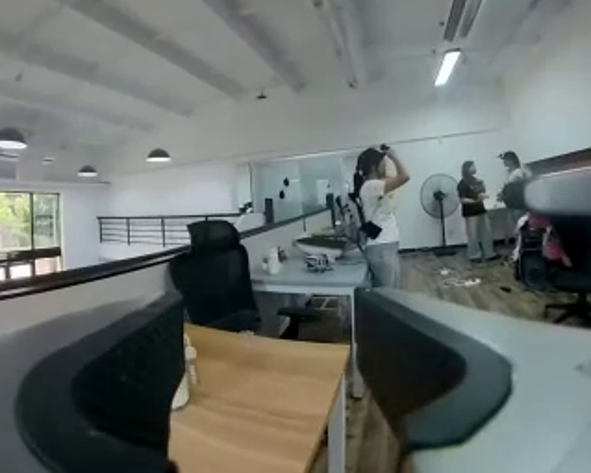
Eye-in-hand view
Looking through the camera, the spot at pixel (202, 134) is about 584.5 cm away.
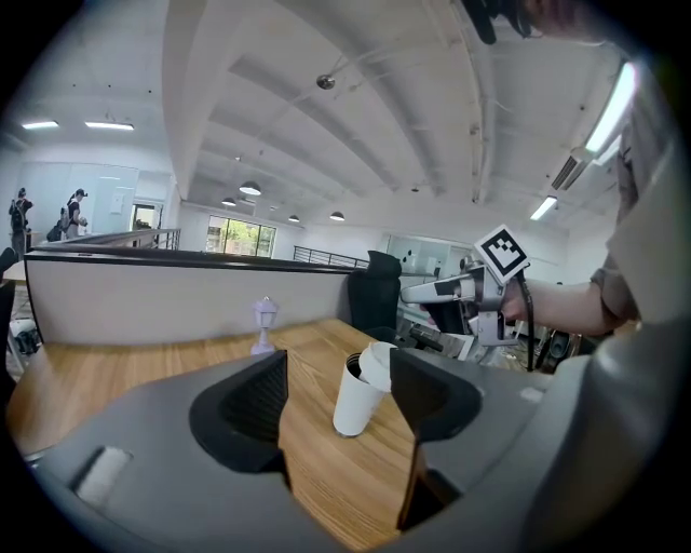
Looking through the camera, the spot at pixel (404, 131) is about 230.4 cm away.
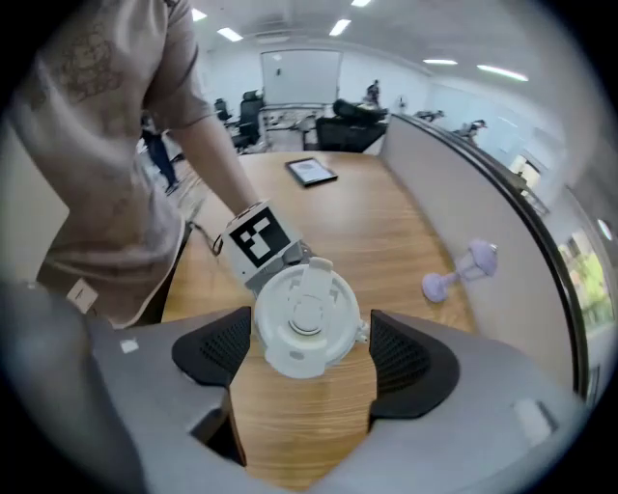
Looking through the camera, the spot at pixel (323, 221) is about 41.9 cm away.
